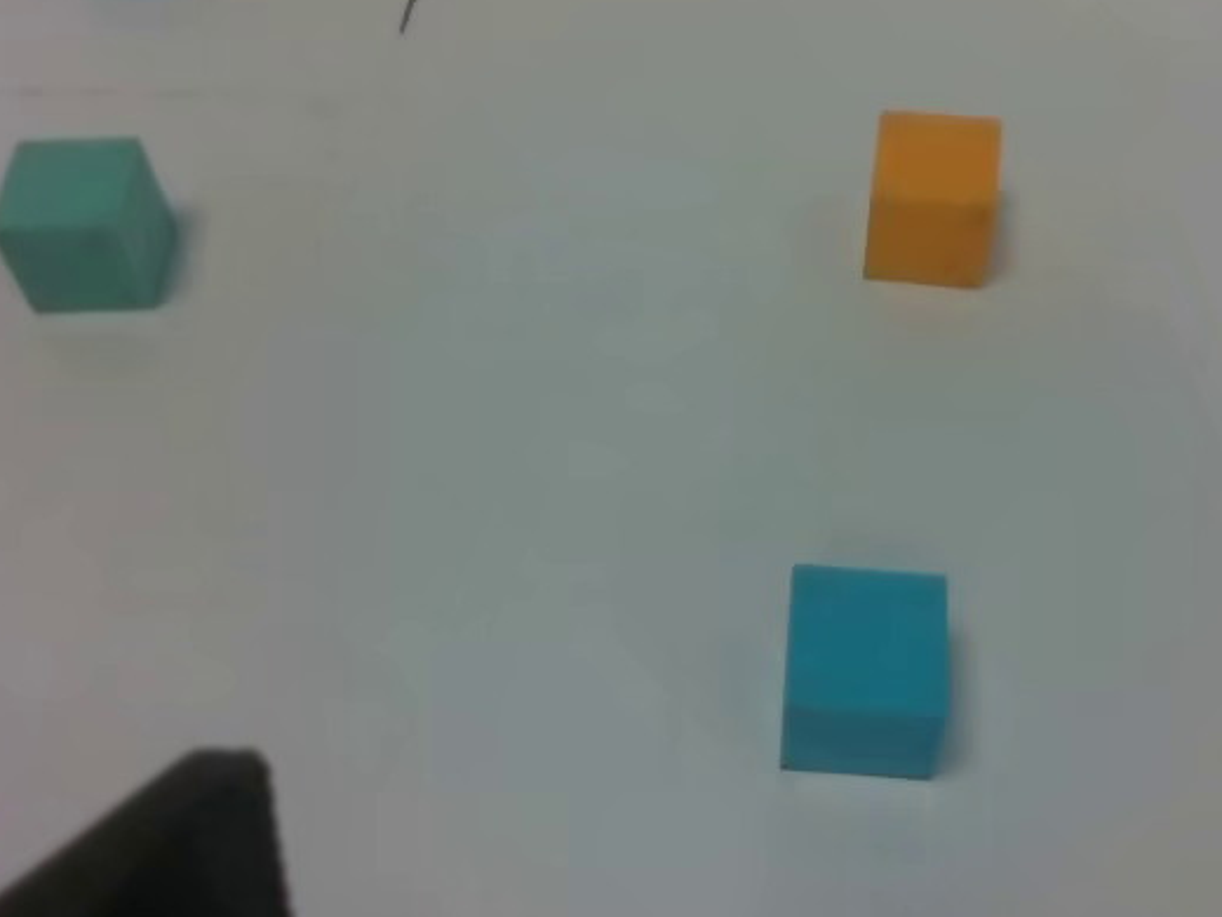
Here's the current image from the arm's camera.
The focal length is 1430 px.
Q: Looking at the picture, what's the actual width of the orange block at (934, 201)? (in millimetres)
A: 41 millimetres, roughly.
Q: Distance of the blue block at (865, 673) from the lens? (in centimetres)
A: Around 36.0 centimetres.
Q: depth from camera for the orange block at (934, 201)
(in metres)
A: Looks like 0.462 metres.
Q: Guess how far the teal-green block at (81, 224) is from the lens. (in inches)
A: 18.0 inches.
